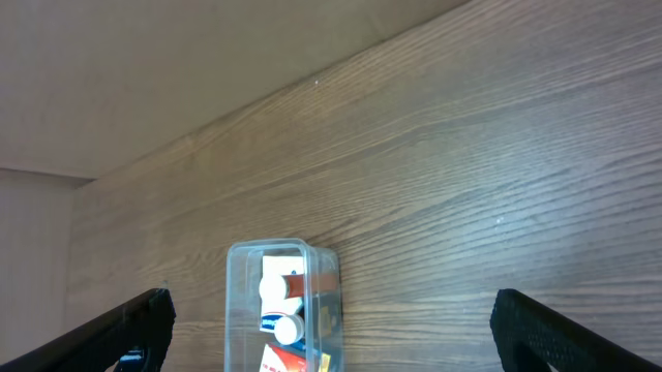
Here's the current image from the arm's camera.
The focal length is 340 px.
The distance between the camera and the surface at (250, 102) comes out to 0.63m.
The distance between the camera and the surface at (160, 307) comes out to 0.09m.
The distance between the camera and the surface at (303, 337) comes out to 0.43m.
